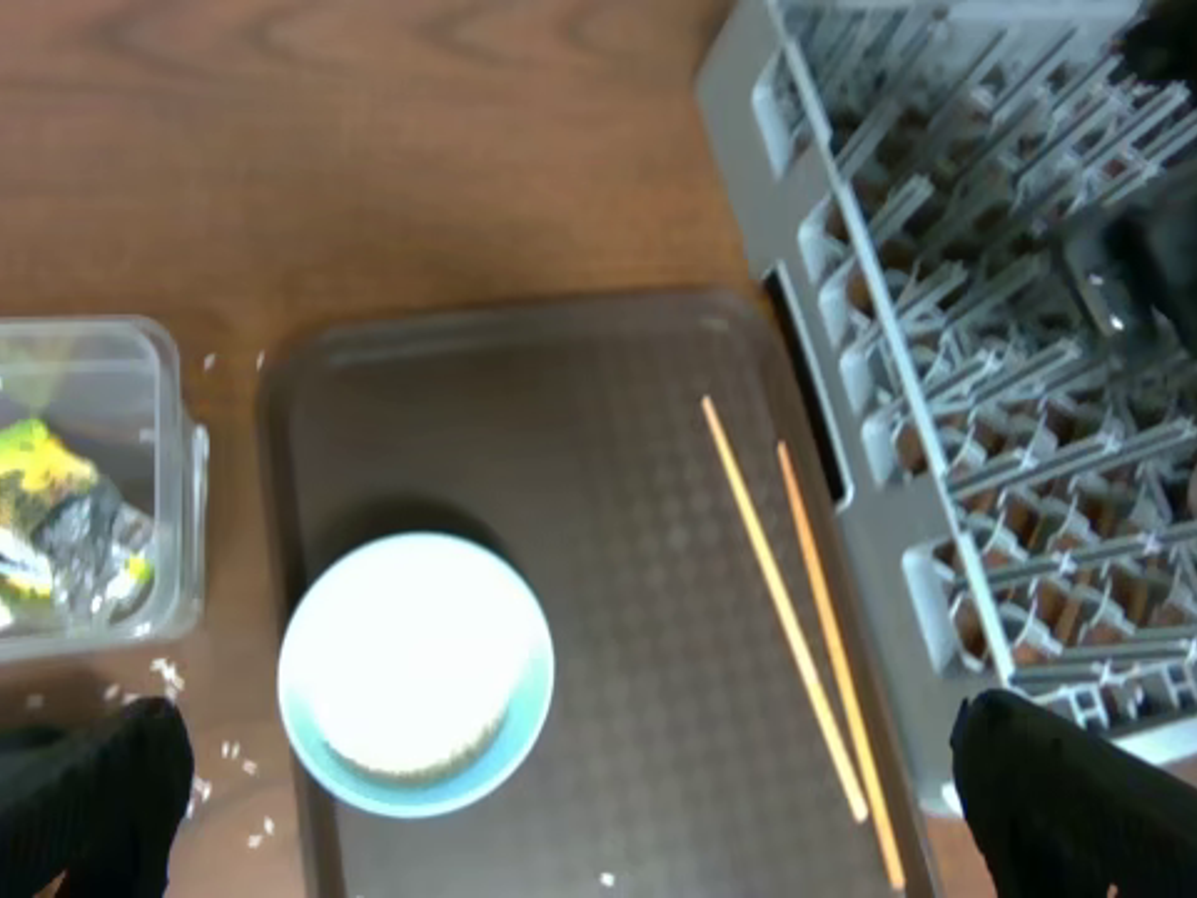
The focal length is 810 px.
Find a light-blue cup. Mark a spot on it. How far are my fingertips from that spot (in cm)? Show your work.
Where the fingertips would meet: pixel (565, 736), depth: about 9.5 cm
Light-blue cup: pixel (410, 550), depth: about 37.5 cm
Forward = object depth - fingertip depth = 37.5 - 9.5 = 28.0 cm
Right of the fingertips: about -7.5 cm
Down from the fingertips: about 1.3 cm
Distance = sqrt(forward^2 + right^2 + down^2) = sqrt(28.0^2 + (-7.5)^2 + 1.3^2) = 29.0 cm
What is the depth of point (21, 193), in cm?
43.9
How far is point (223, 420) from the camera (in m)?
0.42
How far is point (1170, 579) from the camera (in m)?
0.48
